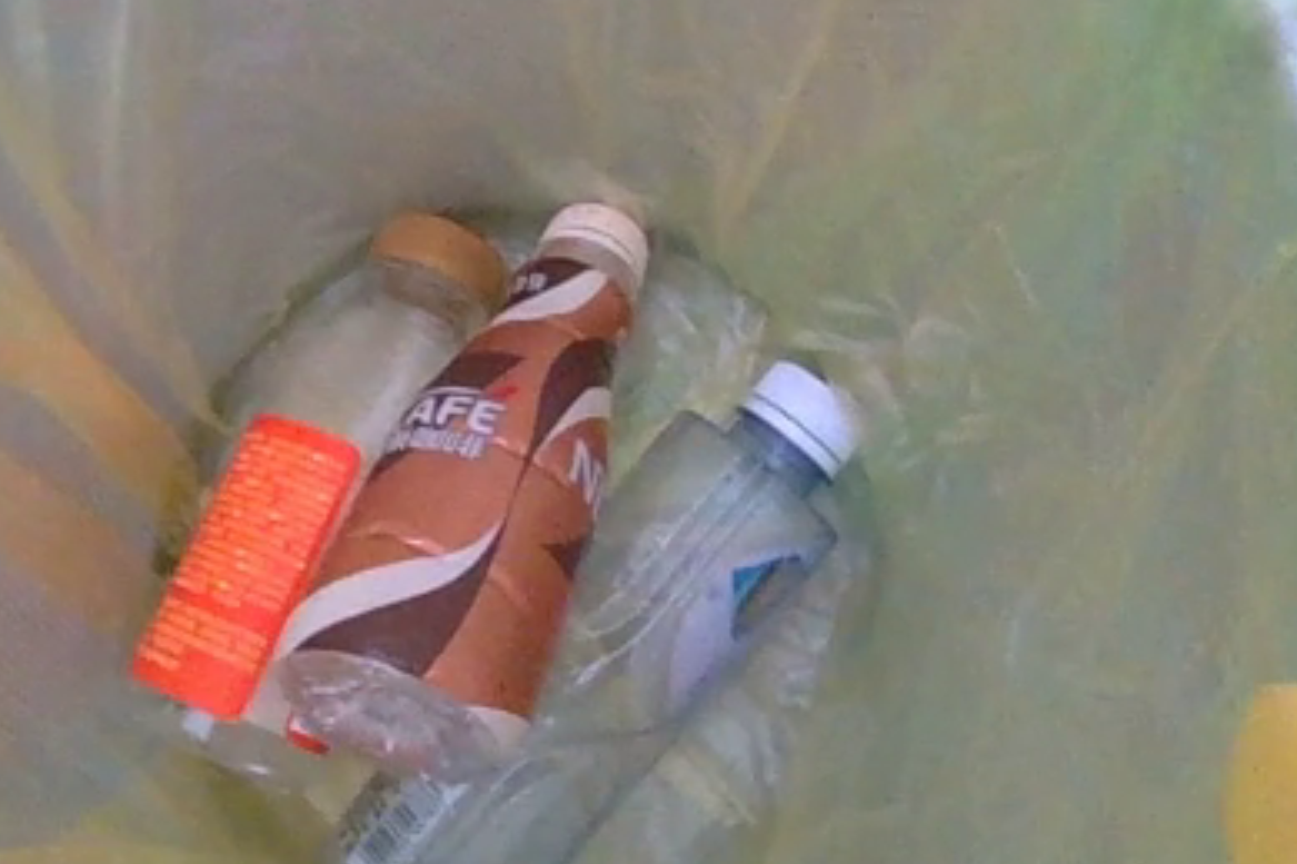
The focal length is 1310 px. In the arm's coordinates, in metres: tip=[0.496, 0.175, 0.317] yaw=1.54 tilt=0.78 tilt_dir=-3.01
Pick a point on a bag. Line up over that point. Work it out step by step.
Bag: pixel (995, 128)
Where the gripper would land: (743, 691)
Gap right in the image ≈ 0.045 m
Gap up in the image ≈ 0.072 m
Image right, in the arm's axes = (cos(yaw), sin(yaw)) = (cos(1.54), sin(1.54)) = (0.031, 1.000)
Image up, in the arm's axes = (-sin(yaw), cos(yaw)) = (-1.000, 0.031)
Move = gap right * image right + gap up * image up = 0.045 * (0.031, 1.000) + 0.072 * (-1.000, 0.031) = (-0.071, 0.047) m
Target = tip + move = (0.496, 0.175) + (-0.071, 0.047) = (0.425, 0.222) m
Length of the move = sqrt((-0.071)^2 + 0.047^2) = 0.085 m
Already lined up (within 0.02 m)? 0.085 >= 0.02, so no
